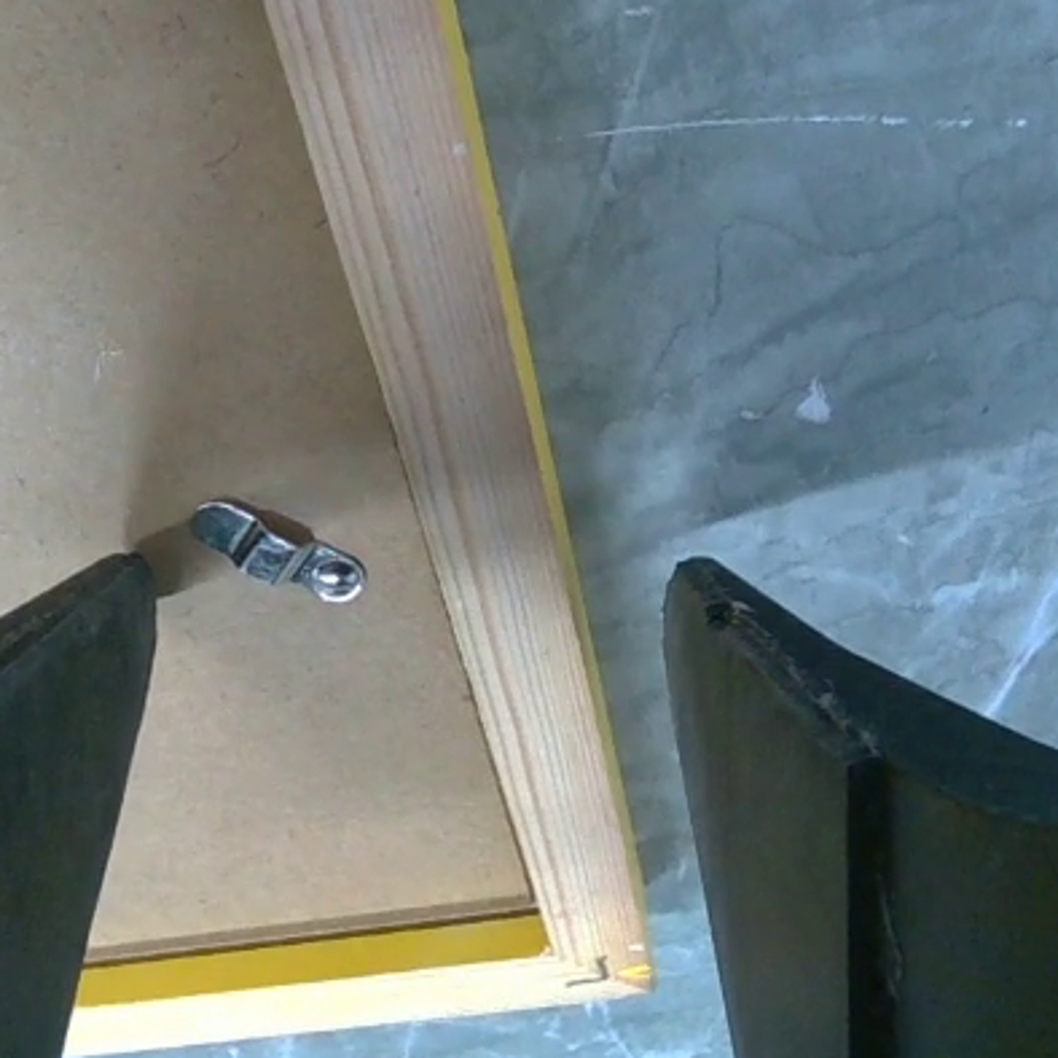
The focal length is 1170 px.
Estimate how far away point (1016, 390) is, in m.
0.148
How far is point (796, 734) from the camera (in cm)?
9.0
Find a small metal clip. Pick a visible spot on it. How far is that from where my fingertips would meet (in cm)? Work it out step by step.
Where the fingertips would meet: pixel (408, 579), depth ~ 14.9 cm
Small metal clip: pixel (269, 546), depth ~ 15.2 cm
Ahead = object depth - fingertip depth = 15.2 - 14.9 = 0.3 cm
Right of the fingertips ~ -1.8 cm
Down from the fingertips ~ -0.4 cm
Total distance = sqrt(ahead**2 + right**2 + down**2) = sqrt(0.3**2 + (-1.8)**2 + (-0.4)**2) = 1.9 cm
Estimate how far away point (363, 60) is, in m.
0.115
